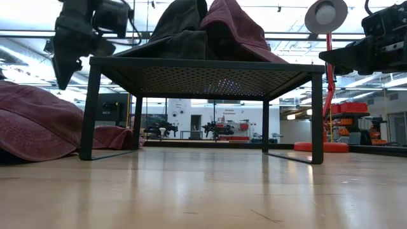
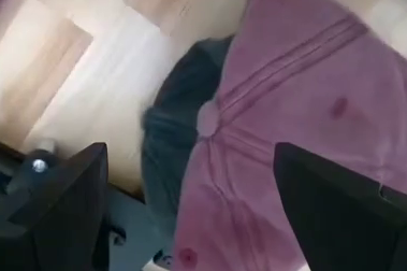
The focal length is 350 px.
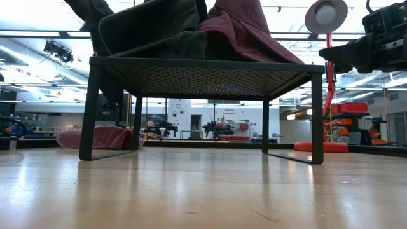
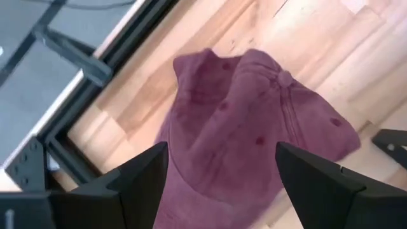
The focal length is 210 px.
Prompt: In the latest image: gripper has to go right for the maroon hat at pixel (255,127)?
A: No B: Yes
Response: B

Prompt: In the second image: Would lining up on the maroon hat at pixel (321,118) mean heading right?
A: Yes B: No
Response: A

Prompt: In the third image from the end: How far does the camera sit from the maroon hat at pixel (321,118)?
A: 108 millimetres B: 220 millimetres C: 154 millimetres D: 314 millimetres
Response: C

